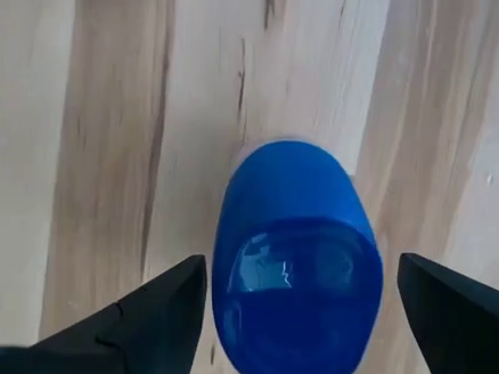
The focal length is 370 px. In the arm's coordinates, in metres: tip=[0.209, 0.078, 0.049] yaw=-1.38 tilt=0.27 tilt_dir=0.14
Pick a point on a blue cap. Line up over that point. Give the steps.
Blue cap: at (297, 279)
Going straight down, the gripper lands at: (309, 269)
Error right in the image: about -0.005 m
Error up in the image: about 0.002 m
Image right, in the arm's axes = (cos(yaw), sin(yaw)) = (cos(-1.38), sin(-1.38)) = (0.190, -0.982)
Image up, in the arm's axes = (-sin(yaw), cos(yaw)) = (0.982, 0.190)
Move = error right * image right + error up * image up = -0.005 * (0.190, -0.982) + 0.002 * (0.982, 0.190) = (0.001, 0.005) m
Goal = tip + move = (0.209, 0.078) + (0.001, 0.005) = (0.210, 0.083) m
Distance to move = sqrt(0.001^2 + 0.005^2) = 0.005 m
Lined up before moving (within 0.02 m)? 0.005 < 0.02, so yes
